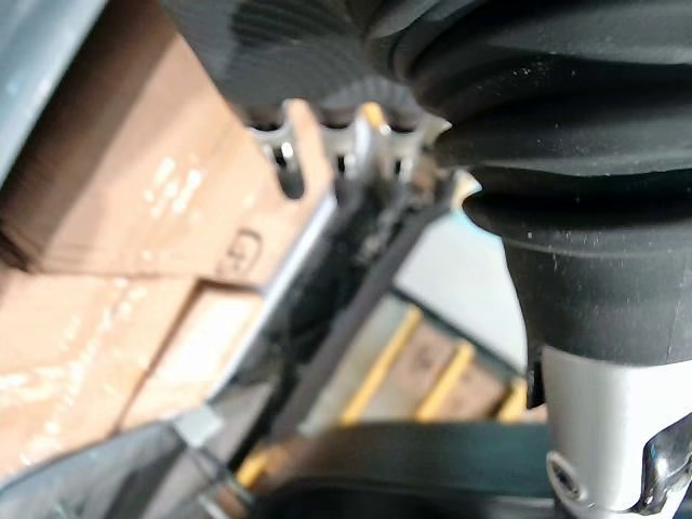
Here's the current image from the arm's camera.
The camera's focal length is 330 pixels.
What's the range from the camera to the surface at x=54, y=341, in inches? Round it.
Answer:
11
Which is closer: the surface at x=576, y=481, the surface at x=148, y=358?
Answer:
surface at x=576, y=481
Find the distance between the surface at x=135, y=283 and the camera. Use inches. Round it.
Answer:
13
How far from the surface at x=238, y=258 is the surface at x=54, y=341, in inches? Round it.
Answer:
8
